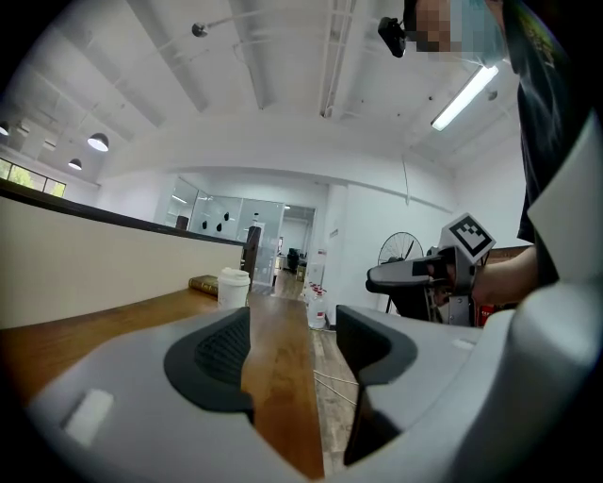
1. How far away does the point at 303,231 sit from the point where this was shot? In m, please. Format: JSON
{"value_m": 5.12}
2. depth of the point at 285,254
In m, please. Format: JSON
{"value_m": 5.01}
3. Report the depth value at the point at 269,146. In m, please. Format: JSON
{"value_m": 1.99}
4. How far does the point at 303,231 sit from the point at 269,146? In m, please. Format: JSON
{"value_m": 3.40}
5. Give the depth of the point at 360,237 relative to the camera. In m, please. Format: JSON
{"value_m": 1.91}
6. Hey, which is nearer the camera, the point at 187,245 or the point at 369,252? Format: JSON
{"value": "point at 187,245"}
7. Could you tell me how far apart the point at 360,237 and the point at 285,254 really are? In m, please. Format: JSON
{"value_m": 3.44}
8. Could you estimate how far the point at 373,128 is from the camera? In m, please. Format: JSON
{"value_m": 2.01}
